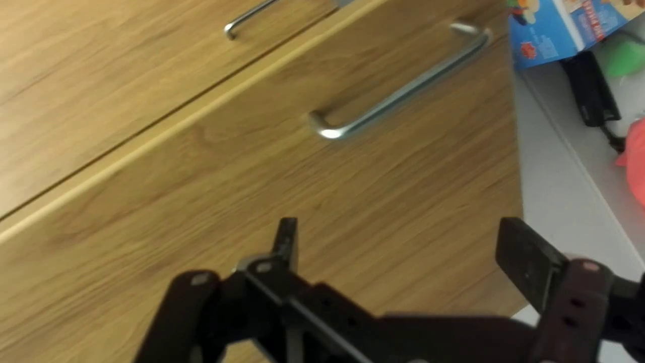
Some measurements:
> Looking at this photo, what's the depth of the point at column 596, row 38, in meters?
Approximately 0.572 meters.
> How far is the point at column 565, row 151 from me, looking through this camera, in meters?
The point at column 565, row 151 sits about 0.797 meters away.
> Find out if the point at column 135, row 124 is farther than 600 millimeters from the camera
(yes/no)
No.
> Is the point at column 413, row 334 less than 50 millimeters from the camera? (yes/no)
No.
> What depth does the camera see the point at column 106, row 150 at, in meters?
Around 0.446 meters.
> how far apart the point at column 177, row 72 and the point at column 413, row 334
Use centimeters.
It comes to 44.6 centimeters.
